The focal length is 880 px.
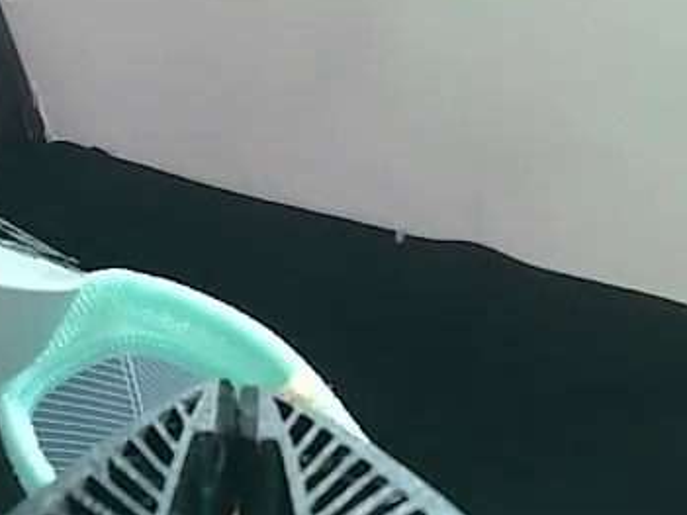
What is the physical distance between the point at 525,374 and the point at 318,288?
13.6 centimetres

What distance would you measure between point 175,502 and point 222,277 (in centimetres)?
43.1

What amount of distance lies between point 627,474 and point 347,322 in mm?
169

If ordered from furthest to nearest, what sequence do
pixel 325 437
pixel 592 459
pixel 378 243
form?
pixel 378 243 → pixel 592 459 → pixel 325 437

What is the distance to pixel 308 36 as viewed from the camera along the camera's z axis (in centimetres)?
47.5

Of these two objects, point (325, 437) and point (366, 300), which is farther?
point (366, 300)

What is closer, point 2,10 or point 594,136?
point 594,136

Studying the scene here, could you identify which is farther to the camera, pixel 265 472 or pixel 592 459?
pixel 592 459

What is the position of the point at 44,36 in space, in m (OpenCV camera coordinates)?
(-0.209, -0.154, 0.610)

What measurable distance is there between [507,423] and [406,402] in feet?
0.164

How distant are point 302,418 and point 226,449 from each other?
0.47 inches

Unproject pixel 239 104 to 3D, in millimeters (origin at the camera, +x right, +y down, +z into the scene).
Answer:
(-63, -93, 535)

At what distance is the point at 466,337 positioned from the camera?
0.465 metres

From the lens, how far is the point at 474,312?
18.85 inches

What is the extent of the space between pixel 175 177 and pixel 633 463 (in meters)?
0.380

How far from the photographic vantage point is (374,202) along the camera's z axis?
1.735 feet

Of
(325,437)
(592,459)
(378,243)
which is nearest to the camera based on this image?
(325,437)

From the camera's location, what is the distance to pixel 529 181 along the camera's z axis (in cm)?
45.4

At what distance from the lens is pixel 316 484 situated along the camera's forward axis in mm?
112

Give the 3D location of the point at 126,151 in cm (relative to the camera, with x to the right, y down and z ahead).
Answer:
(-15.9, -7.7, 64.0)

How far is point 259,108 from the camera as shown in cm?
52.7

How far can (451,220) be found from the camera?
0.504 m

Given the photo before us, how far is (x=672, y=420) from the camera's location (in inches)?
15.81
